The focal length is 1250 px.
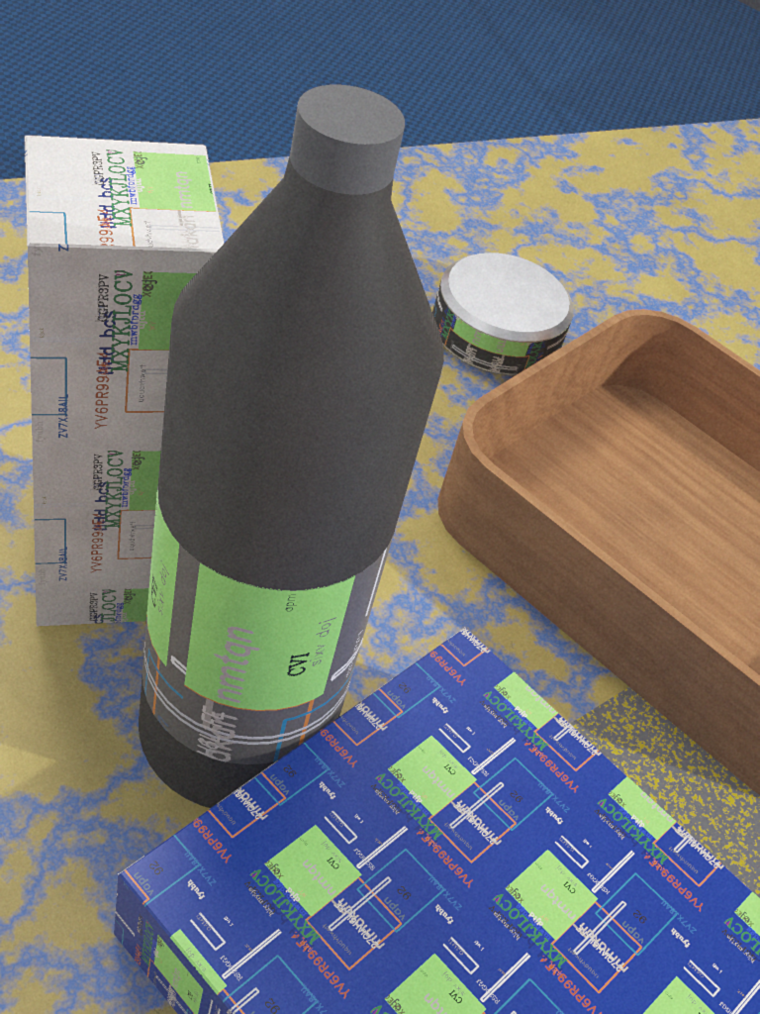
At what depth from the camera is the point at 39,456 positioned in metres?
0.501

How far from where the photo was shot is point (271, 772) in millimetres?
493

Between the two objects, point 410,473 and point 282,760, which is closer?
point 410,473

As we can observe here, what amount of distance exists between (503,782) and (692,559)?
0.230 m

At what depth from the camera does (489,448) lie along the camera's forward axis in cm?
70.1

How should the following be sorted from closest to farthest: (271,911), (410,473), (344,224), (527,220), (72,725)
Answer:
(344,224) < (410,473) < (271,911) < (72,725) < (527,220)

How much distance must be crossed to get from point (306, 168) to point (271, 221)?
0.071 feet

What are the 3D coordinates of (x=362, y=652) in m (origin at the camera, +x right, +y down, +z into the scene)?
(-0.008, 0.071, 0.608)

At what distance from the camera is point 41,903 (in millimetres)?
496

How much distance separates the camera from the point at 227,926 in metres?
0.448

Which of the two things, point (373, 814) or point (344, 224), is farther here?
point (373, 814)

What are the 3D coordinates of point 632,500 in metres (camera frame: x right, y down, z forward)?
(0.144, -0.004, 0.710)

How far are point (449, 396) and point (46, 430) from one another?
1.024 feet

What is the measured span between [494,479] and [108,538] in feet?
0.638

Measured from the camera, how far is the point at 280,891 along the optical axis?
0.461 metres

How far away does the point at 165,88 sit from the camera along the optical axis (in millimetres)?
2183

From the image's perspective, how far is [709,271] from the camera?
891 millimetres
